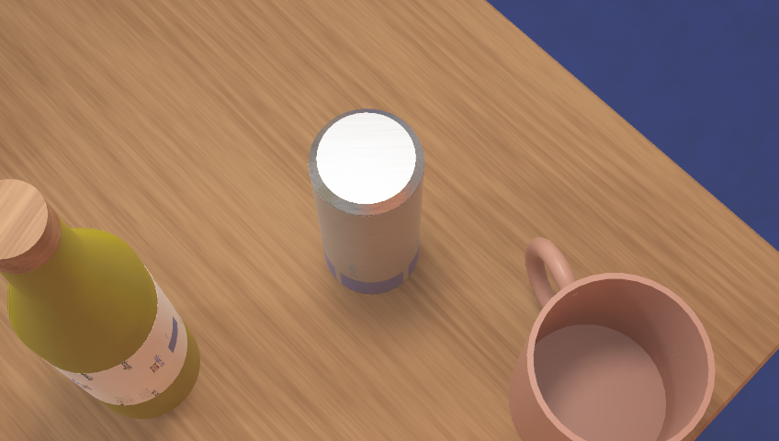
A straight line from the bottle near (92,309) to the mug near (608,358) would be 287 millimetres long.
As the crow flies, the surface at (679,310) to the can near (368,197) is 160 millimetres.
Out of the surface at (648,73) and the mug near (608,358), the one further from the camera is the surface at (648,73).
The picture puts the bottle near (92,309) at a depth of 443 millimetres.
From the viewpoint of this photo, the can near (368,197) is 491 millimetres away.
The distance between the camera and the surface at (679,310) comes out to 525 millimetres.
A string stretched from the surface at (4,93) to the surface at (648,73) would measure 1029 millimetres.
